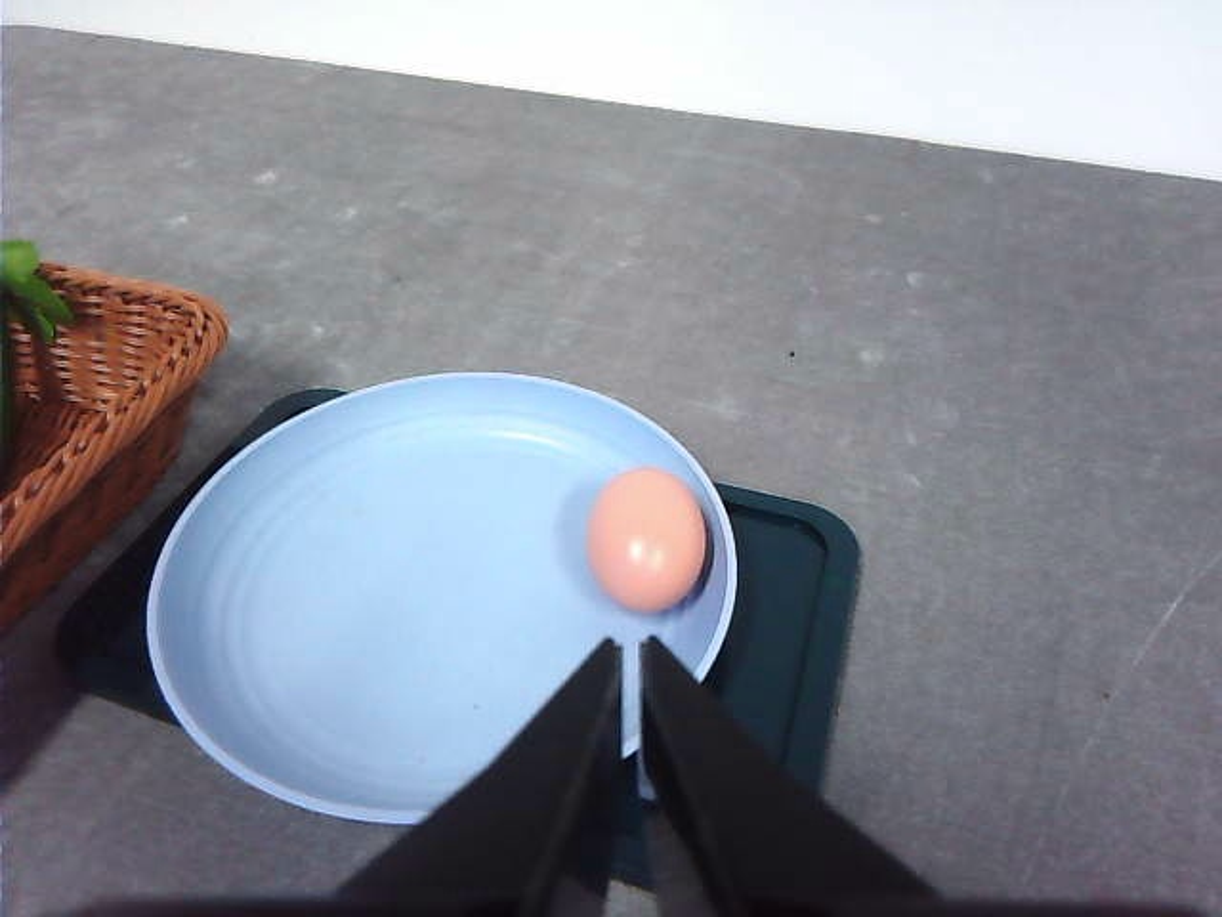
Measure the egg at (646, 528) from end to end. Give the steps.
True size ≈ 5.2 cm
Endpoints: (646, 469), (646, 612)
Apparent size = 612 - 469 = 143 px
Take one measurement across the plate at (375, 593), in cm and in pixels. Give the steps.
True size ≈ 19.4 cm
Endpoints: (174, 710), (686, 453)
Apparent size = √((686 - 174)² + (710 - 453)²) = 573 px
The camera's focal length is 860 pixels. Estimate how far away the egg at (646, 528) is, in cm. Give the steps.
Distance = focal length × true size / apparent size = 860 × 5.2 / 143 = 31.3 cm
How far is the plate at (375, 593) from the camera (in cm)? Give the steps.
Distance = focal length × true size / apparent size = 860 × 19.4 / 573 = 29.1 cm
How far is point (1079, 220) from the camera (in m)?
0.55
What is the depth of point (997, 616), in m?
0.33
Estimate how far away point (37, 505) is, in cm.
28.3
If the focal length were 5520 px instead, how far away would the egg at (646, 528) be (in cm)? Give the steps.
Distance = focal length × true size / apparent size = 5520 × 5.2 / 143 = 200.7 cm
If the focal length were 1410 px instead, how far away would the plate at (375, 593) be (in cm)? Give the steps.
Distance = focal length × true size / apparent size = 1410 × 19.4 / 573 = 47.7 cm
